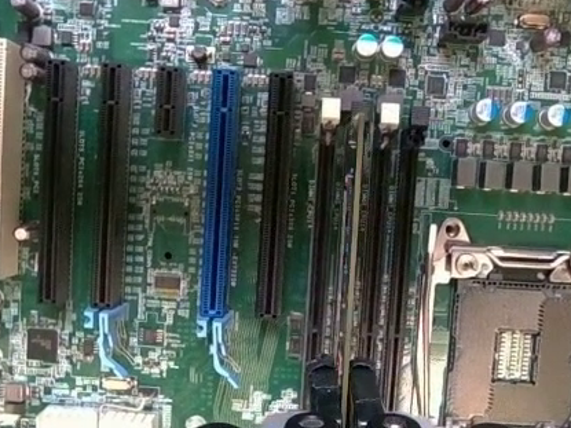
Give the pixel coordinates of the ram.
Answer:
[354, 236]

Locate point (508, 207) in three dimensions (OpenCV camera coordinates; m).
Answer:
(0.085, -0.003, 0.203)

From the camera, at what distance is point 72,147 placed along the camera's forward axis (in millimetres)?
204

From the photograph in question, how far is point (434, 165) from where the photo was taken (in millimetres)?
204

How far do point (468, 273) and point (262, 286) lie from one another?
0.077 m

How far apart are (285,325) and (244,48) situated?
0.346 ft

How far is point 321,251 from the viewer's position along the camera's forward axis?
20.3 cm

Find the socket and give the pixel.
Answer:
(524, 337)

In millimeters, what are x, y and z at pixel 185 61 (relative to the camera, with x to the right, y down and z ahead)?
(-38, -57, 205)

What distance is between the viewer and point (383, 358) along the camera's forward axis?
0.204 meters

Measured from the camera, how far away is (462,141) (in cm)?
20.3

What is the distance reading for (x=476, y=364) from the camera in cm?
20.3

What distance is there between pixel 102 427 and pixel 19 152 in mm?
108

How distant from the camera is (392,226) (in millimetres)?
202

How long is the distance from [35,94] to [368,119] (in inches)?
4.90

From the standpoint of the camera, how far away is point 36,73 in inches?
7.72
